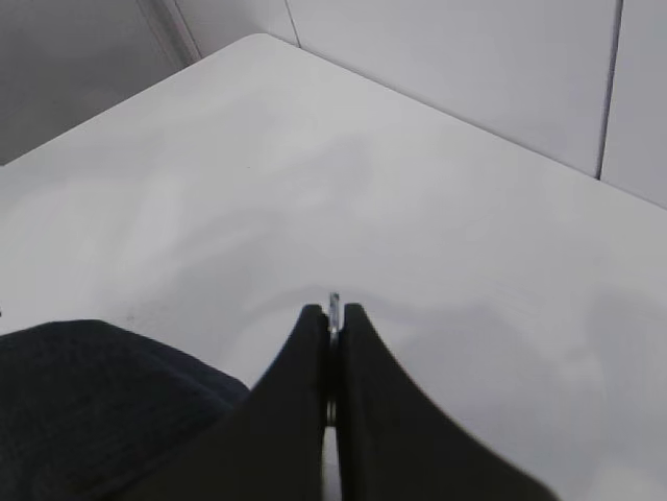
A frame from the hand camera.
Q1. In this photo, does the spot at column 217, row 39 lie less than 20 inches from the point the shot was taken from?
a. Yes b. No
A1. b

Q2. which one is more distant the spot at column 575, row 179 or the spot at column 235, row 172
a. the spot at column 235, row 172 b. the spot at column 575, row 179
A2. a

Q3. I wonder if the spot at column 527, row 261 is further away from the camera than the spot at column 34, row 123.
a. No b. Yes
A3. a

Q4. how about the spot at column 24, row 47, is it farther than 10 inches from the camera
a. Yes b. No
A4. a

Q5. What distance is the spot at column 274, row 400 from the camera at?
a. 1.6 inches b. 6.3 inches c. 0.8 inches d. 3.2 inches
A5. d

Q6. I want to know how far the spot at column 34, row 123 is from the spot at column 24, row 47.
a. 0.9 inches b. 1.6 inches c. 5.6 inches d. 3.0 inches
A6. c

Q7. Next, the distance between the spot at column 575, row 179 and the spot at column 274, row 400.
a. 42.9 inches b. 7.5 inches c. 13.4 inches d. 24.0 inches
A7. c

